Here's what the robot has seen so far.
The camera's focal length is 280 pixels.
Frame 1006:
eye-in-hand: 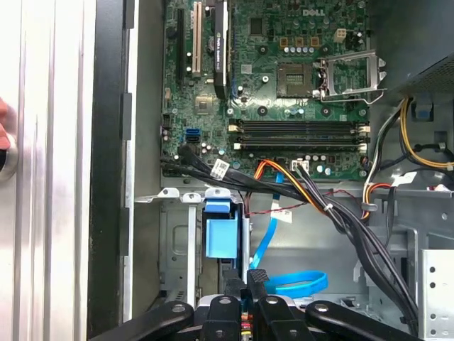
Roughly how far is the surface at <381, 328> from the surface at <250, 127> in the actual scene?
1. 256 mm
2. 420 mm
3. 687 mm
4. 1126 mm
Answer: 1
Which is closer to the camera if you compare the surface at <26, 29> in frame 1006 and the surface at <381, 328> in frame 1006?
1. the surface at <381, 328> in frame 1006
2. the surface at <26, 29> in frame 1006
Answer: 1
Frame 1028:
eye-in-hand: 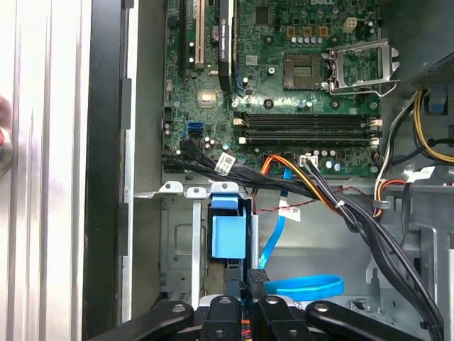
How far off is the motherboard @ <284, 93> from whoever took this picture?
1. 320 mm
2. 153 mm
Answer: 1
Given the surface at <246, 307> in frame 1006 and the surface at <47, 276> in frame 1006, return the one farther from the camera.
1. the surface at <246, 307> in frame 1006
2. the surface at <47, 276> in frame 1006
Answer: 2
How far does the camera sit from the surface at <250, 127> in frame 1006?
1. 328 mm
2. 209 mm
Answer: 1
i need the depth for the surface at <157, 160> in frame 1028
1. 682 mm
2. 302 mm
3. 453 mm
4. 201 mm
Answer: 2
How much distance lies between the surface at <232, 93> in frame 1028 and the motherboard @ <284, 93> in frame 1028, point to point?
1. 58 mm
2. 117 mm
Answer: 1
